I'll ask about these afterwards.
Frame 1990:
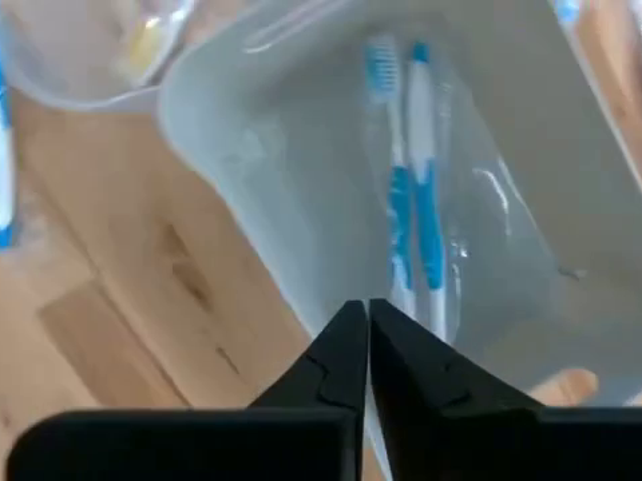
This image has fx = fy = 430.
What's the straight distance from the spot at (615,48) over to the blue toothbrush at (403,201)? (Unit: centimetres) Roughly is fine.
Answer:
14 cm
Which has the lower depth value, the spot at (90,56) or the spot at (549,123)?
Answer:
the spot at (549,123)
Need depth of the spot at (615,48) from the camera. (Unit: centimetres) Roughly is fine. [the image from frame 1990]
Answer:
22 cm
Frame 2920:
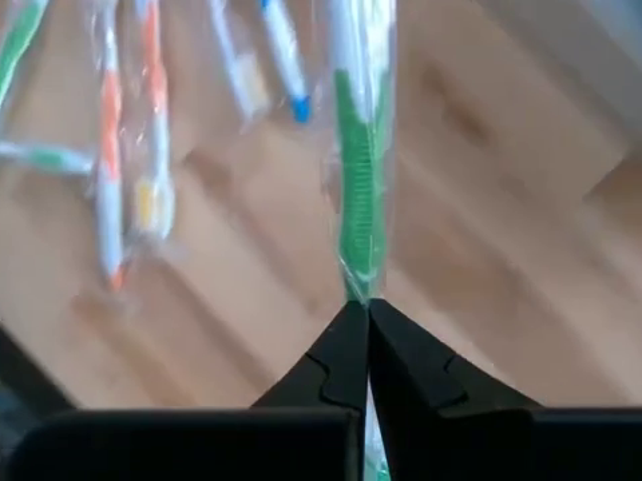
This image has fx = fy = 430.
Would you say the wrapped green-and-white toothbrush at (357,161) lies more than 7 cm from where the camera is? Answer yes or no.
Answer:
yes
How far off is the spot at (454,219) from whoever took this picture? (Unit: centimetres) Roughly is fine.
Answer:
23 cm
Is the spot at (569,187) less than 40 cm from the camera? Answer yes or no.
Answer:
yes
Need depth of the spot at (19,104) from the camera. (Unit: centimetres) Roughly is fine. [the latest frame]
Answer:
24 cm
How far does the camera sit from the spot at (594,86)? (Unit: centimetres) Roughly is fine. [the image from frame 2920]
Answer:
22 cm
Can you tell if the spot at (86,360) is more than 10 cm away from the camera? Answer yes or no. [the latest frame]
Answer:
yes
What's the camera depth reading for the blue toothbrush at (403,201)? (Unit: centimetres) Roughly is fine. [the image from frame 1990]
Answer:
22 cm
